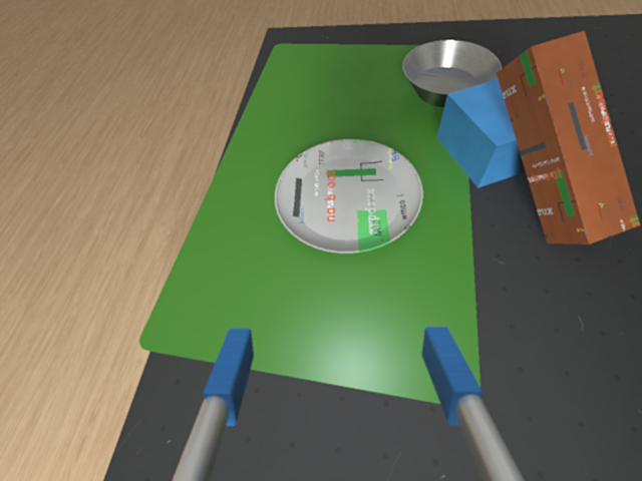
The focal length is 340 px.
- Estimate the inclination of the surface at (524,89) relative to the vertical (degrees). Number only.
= 0
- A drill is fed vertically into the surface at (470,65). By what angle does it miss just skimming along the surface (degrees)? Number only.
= 34
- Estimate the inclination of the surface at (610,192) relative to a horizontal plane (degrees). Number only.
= 35
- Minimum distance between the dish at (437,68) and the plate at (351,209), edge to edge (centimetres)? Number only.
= 8
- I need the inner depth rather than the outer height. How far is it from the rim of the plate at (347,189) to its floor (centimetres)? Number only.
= 1
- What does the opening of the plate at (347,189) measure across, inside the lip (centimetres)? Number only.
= 14
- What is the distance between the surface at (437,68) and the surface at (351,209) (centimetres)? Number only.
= 25
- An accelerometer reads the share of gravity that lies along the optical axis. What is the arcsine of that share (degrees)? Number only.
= 57
